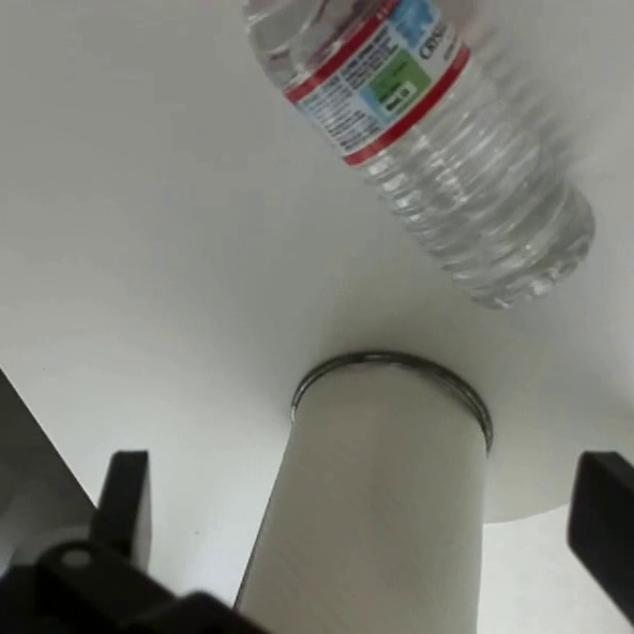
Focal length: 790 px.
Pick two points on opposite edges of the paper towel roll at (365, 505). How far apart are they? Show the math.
Physical size ≈ 12.0 cm
Edges: (269, 498), (482, 515)
Size in the image = √((482 − 269)² + (515 − 498)²) = 214 px
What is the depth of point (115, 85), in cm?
39.8
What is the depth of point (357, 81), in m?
0.298
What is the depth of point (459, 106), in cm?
30.5
